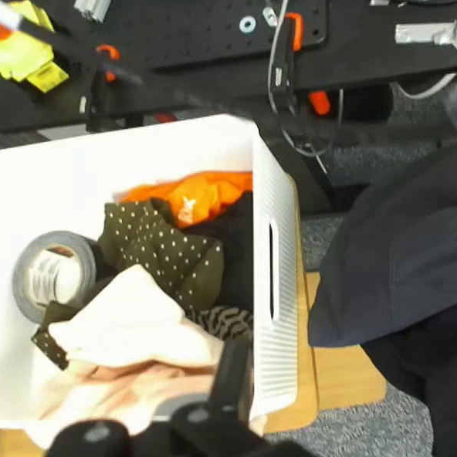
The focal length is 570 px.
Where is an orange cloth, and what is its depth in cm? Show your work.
Position in the image: (197, 195)
Edge pixels: (183, 179), (194, 223)
Apparent size = sqrt((194 - 183)**2 + (223 - 179)**2) = 45 px
True size ~ 5.1 cm
Depth = focal length * true size / apparent size = 570 * 5.1 / 45 = 64.6 cm
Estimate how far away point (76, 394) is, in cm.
60.0
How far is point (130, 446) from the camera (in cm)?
10.9
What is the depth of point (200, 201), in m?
0.63
